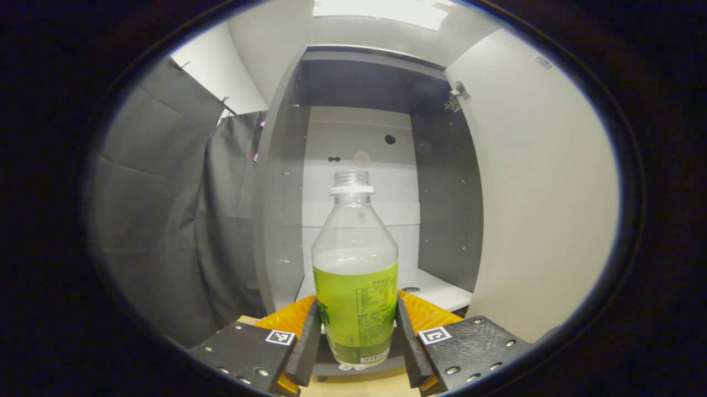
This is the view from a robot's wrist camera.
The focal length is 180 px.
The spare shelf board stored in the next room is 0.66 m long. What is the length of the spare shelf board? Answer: 0.66 m
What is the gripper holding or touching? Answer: A clear plastic bottle with a green label.
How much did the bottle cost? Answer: Can't tell from the photo.
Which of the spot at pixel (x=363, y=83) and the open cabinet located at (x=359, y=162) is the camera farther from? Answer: open cabinet located at (x=359, y=162)
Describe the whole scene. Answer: A gripper with black and orange parts is in front of an open grey cabinet with a pale door swung to the right, and a clear plastic bottle with a green label stands between its jaws. Dark fabric hangs on the left, and a bright light shines overhead.
